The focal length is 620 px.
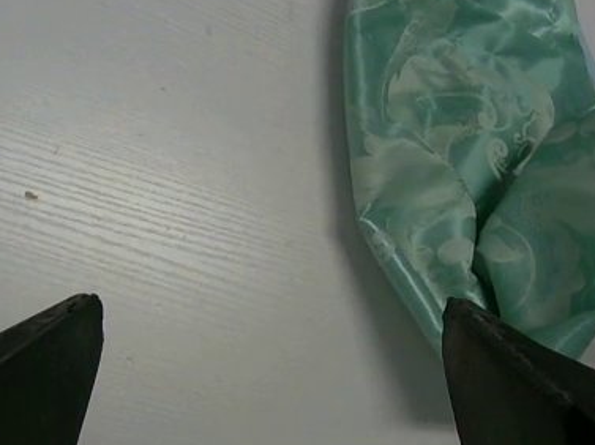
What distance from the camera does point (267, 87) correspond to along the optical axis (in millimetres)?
407

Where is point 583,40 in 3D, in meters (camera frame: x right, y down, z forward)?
(0.252, -0.160, 0.550)

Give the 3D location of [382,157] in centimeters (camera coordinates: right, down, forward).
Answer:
(5.4, -4.2, 39.9)

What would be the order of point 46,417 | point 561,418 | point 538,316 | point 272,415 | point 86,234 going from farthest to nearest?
point 538,316, point 272,415, point 86,234, point 46,417, point 561,418

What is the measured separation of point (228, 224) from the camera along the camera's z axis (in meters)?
0.380

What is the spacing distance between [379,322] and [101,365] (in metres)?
0.183

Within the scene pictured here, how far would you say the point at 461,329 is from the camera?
0.131m

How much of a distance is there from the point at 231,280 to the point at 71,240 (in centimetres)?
9.5

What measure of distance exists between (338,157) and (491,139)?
0.399 ft

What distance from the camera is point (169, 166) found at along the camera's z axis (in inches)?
14.54

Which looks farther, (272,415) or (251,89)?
(251,89)

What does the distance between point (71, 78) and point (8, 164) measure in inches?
2.43

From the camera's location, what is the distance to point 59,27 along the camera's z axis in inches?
13.92

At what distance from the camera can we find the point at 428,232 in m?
0.412

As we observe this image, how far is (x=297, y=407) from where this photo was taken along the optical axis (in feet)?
1.256

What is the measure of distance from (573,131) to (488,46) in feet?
0.304

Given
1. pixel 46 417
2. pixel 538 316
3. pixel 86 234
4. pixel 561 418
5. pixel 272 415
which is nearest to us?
pixel 561 418

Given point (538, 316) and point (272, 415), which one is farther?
point (538, 316)

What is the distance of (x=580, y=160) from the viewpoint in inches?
16.27

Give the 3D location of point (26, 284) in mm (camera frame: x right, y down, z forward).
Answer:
(-144, 33, 324)

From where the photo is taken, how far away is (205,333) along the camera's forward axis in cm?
36.4

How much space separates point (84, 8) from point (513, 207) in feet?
0.992

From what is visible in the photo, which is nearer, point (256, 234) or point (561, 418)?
point (561, 418)
